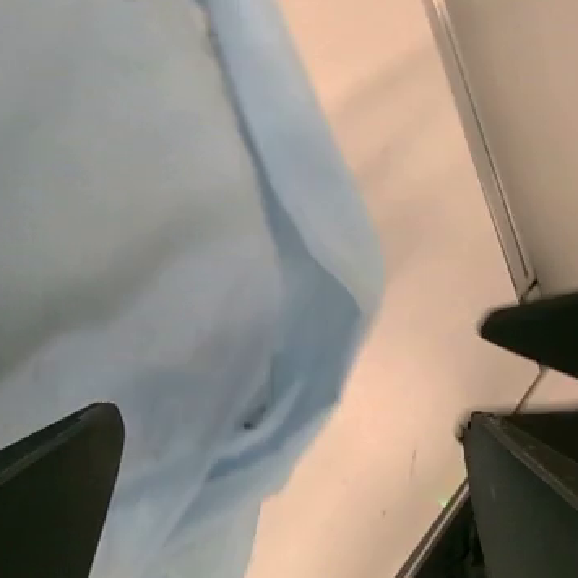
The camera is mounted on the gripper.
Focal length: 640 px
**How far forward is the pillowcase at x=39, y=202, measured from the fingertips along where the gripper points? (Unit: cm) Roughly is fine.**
18 centimeters ahead.

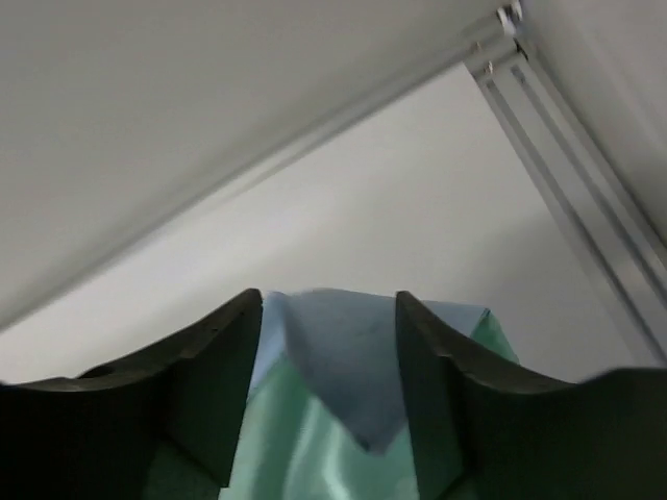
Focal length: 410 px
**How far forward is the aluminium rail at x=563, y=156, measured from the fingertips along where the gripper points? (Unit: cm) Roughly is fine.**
26 centimeters ahead.

